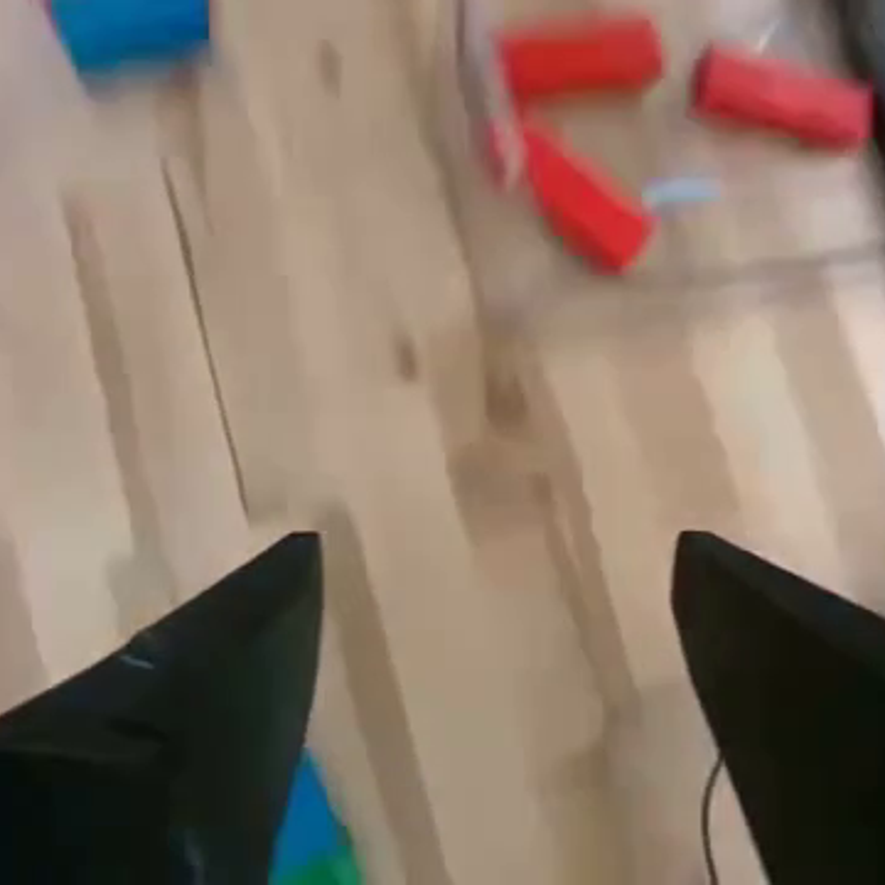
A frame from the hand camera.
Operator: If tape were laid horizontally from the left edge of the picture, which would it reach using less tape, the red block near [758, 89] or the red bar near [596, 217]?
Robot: the red bar
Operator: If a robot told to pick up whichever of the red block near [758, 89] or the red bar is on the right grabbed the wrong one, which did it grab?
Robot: the red bar
